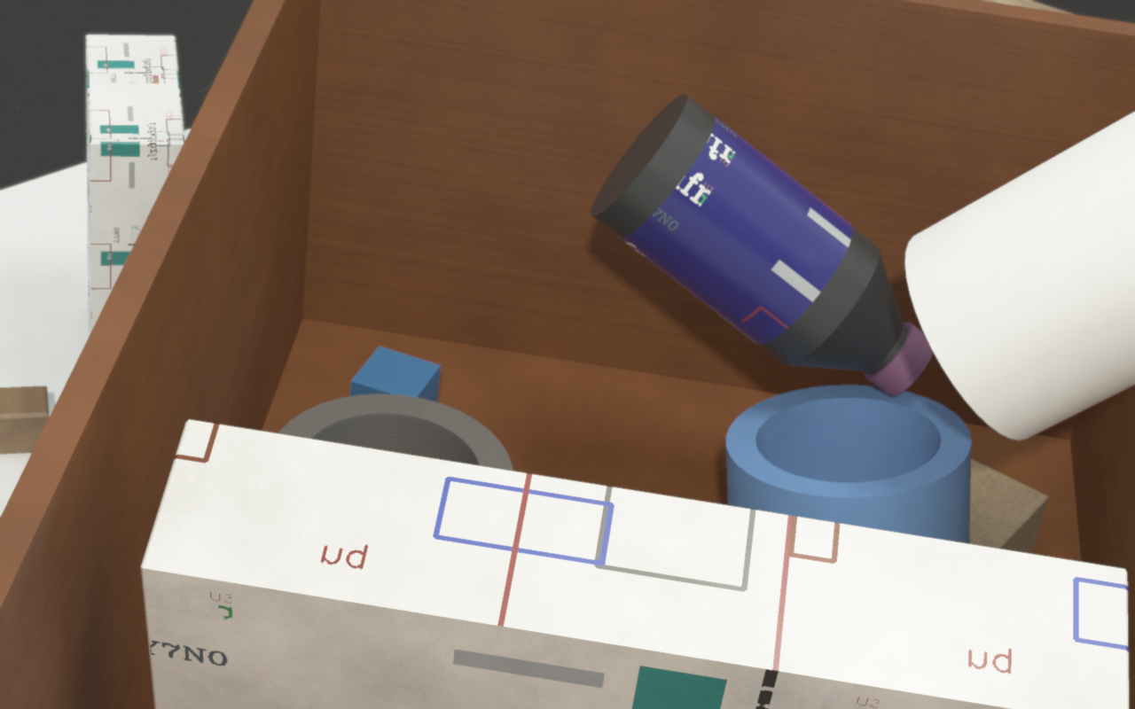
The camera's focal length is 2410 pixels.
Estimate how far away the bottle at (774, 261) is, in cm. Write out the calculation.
Physical size ≈ 15.4 cm
Endpoints: (629, 147), (919, 375)
Size in the image = √((919 - 629)² + (375 - 147)²) = 369 px
Depth = focal length · physical size / size in the image = 2410 · 15.4 / 369 = 100.6 cm
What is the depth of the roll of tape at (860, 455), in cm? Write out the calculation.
Physical size ≈ 10.1 cm
Endpoints: (727, 434), (970, 473)
Size in the image = √((970 - 727)² + (473 - 434)²) = 246 px
Depth = focal length · physical size / size in the image = 2410 · 10.1 / 246 = 98.9 cm
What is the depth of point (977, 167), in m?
1.085
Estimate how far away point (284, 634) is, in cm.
74.9
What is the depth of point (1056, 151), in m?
1.076
